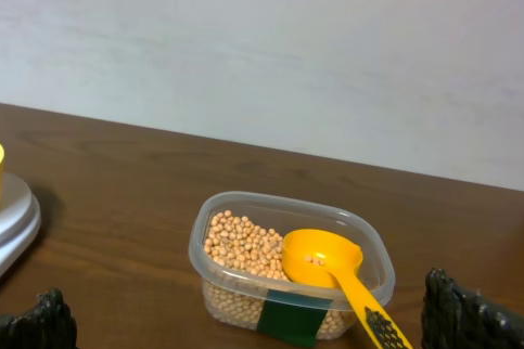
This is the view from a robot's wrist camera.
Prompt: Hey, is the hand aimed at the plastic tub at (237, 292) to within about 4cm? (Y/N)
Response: N

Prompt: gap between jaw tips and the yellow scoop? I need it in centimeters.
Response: 18.0cm

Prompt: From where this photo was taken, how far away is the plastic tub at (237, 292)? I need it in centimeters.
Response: 24.3cm

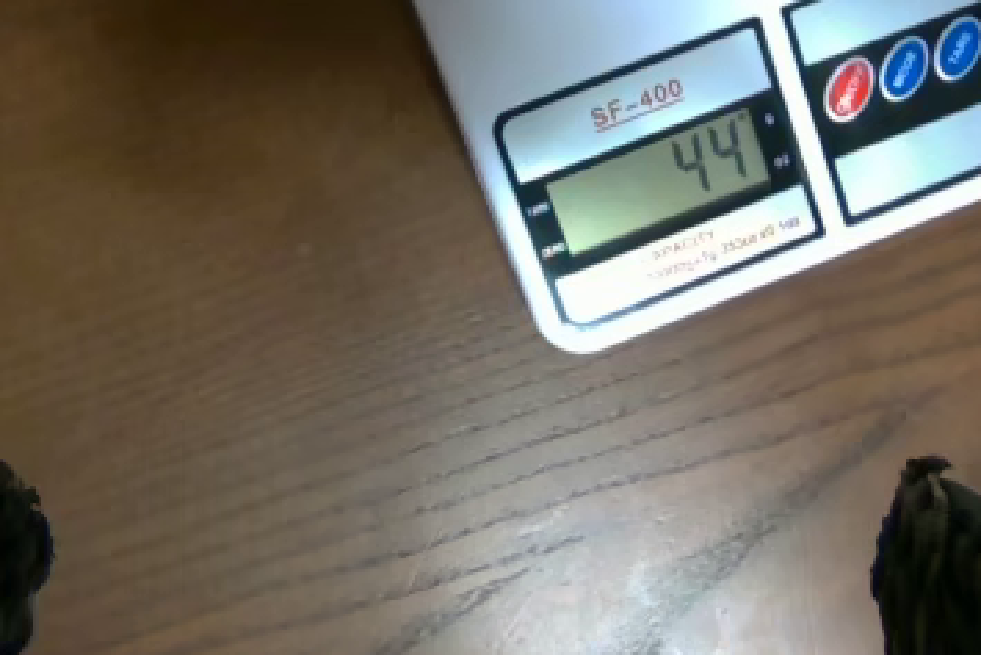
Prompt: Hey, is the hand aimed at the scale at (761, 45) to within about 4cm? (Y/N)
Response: N

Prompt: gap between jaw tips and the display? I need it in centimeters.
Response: 13.5cm

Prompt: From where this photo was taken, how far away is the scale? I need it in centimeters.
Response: 21.0cm

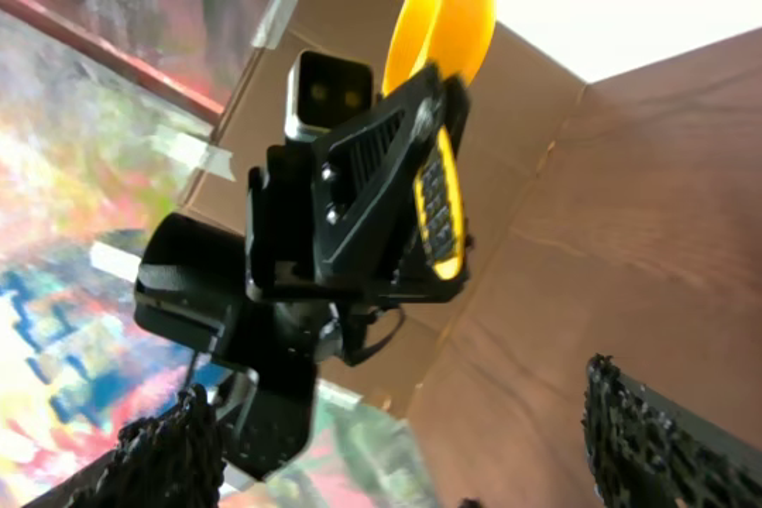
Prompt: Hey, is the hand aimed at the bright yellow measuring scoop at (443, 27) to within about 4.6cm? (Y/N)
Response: N

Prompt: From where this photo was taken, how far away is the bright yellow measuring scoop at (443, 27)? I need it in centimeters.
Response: 16.8cm

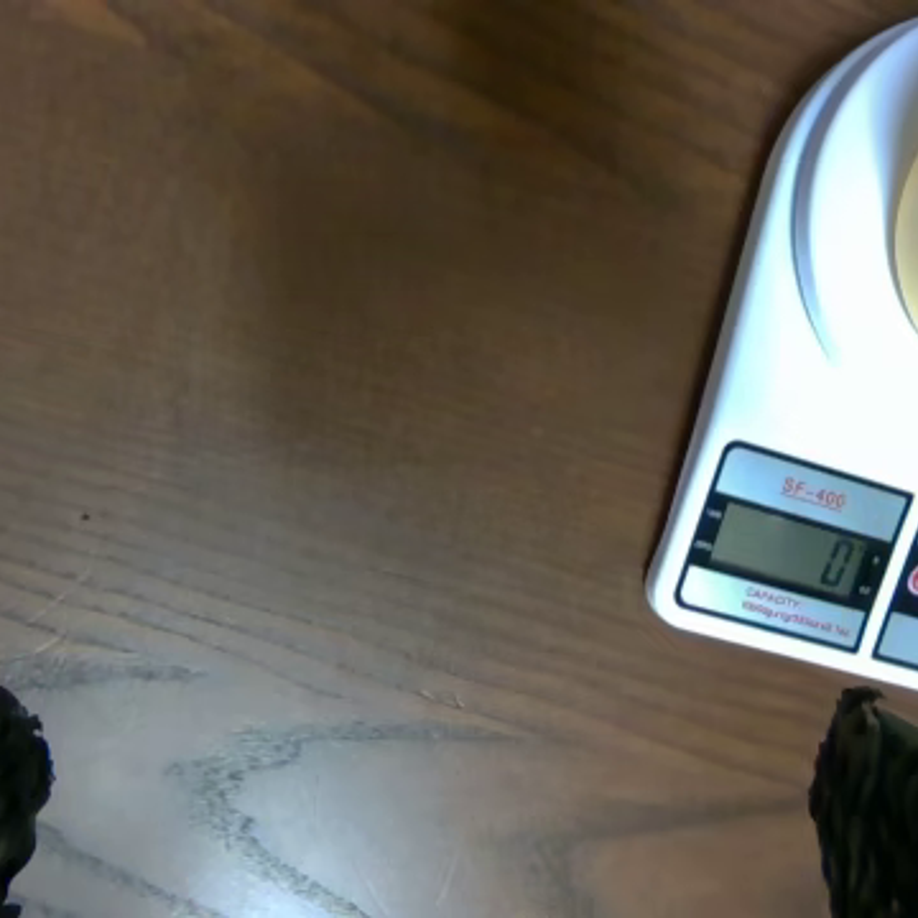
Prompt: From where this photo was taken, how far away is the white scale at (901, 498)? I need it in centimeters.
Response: 26.5cm

